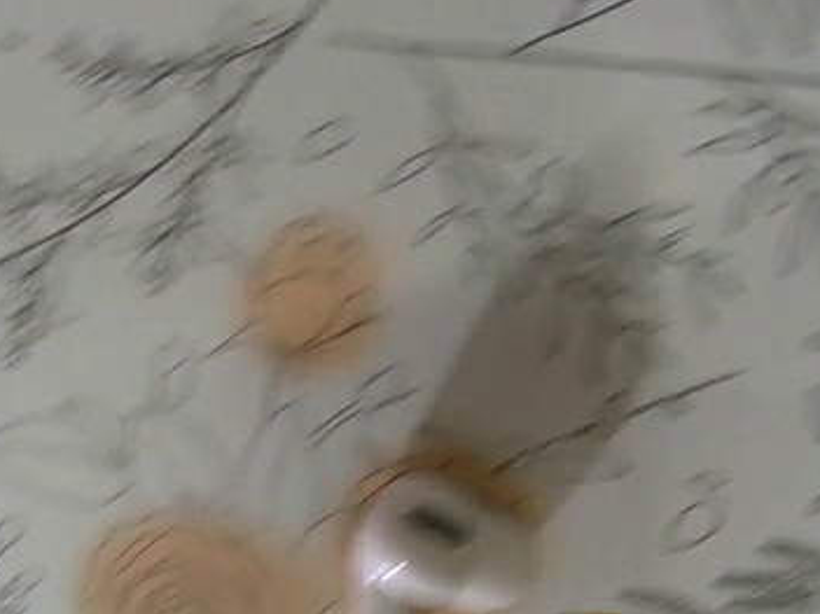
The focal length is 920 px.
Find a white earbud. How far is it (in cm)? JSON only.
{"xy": [433, 549], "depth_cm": 11.4}
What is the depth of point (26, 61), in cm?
13.0
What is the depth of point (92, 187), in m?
0.13
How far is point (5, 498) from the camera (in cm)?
14.4
